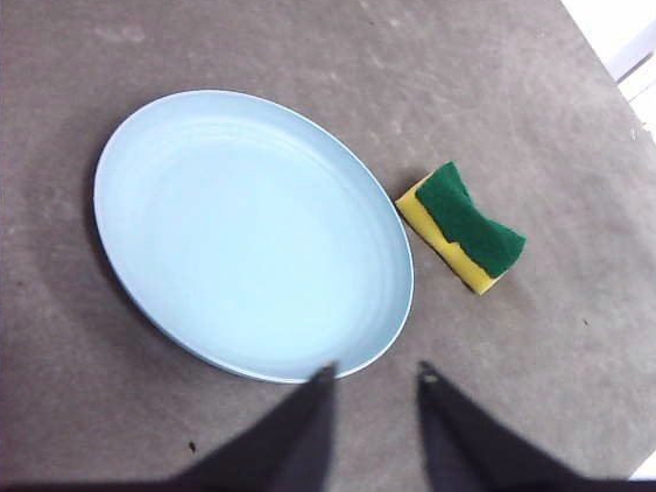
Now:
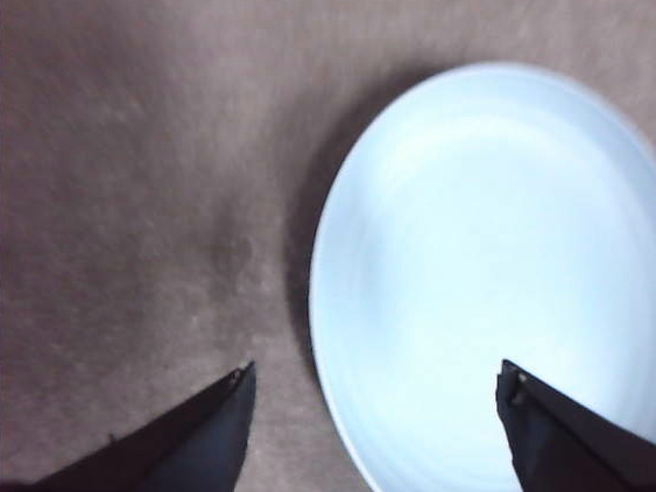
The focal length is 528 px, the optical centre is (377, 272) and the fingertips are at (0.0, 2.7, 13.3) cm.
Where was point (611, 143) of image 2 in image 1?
[326, 148]
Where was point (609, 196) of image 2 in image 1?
[333, 182]
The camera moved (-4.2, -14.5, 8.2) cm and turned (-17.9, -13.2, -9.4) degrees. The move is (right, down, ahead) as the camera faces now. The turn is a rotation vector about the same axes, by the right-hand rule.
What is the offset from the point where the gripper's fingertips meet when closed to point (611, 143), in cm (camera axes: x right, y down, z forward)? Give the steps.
Same point in image 1: (326, 148)
Lens distortion: small
With the camera's turn undone = (326, 148) rotated by (17.9, 13.2, 9.4) degrees = (489, -46)
Disparity in y = -46 - 143 = -189 px
Pixels from centre = -46 - 272 = -318 px
Depth = (focal length * move down - pixels from centre * move ahead) / disparity = (528 * (-14.5) - (-318) * 8.2) / (-189) = (-7656 - (-2607.6)) / (-189) = -5048.4 / (-189) = 26.7 cm
Right of the camera = (x - centre x) * depth / focal length = (611 - 377) * 26.7 / 528 = 11.8 cm
Down from the camera = (y - centre y) * depth / focal length = (143 - 272) * 26.7 / 528 = -6.5 cm
From the fingertips = (right, down, depth) - fingertips = (11.8, -6.5, 26.7) - (0.0, 2.7, 13.3) = (11.8, -9.2, 13.4) cm
Between the fingers? no
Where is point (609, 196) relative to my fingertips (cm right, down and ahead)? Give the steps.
Same point in image 1: (333, 182)
Lens distortion: small
With the camera's turn undone = (333, 182) rotated by (17.9, 13.2, 9.4) degrees = (490, -2)
Disparity in y = -2 - 196 = -198 px
Pixels from centre = -2 - 272 = -274 px
Depth = (focal length * move down - pixels from centre * move ahead) / disparity = (528 * (-14.5) - (-274) * 8.2) / (-198) = (-7656 - (-2246.8)) / (-198) = -5409.2 / (-198) = 27.3 cm
Right of the camera = (x - centre x) * depth / focal length = (609 - 377) * 27.3 / 528 = 12.0 cm
Down from the camera = (y - centre y) * depth / focal length = (196 - 272) * 27.3 / 528 = -3.9 cm
From the fingertips = (right, down, depth) - fingertips = (12.0, -3.9, 27.3) - (0.0, 2.7, 13.3) = (12.0, -6.6, 14.0) cm
Between the fingers? no
